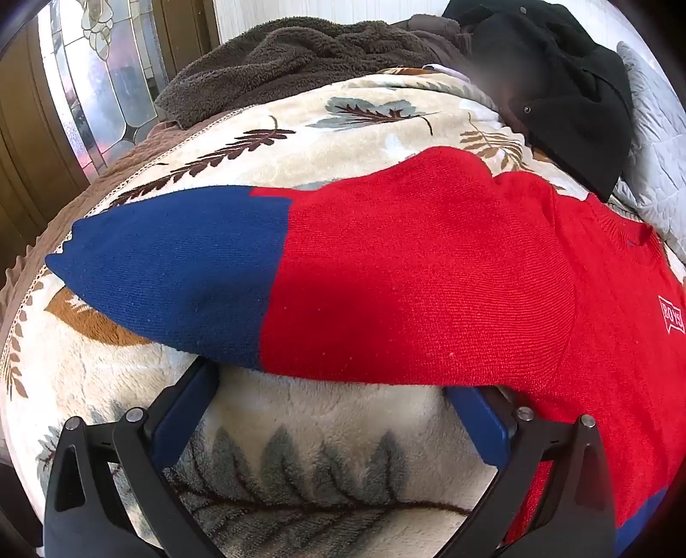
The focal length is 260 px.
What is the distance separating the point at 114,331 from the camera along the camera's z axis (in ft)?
0.368

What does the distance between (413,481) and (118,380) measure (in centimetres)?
14.1

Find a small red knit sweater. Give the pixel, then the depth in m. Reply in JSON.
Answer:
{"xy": [428, 274], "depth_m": 0.093}

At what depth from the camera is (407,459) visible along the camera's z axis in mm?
74

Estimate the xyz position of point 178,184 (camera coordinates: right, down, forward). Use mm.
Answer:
(-141, -89, 204)

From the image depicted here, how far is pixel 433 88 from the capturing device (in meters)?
0.319

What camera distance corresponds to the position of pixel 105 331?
111mm

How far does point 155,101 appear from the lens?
297 mm

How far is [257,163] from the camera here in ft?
0.698

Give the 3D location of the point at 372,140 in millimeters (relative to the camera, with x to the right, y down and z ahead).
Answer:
(40, -132, 222)

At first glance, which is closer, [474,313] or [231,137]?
[474,313]

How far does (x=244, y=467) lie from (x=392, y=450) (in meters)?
0.054

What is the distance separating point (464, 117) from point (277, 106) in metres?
0.257

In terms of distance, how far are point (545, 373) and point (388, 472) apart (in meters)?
0.068

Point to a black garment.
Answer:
(570, 86)

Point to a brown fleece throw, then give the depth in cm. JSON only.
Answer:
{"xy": [291, 59], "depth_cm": 31.6}

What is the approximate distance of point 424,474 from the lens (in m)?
0.071

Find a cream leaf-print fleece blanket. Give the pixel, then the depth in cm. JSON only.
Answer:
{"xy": [299, 429], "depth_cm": 8.2}

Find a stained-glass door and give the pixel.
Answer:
(99, 77)

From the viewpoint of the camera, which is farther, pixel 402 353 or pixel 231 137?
pixel 231 137

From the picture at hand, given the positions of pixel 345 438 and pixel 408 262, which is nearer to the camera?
pixel 345 438

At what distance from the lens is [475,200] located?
113 millimetres
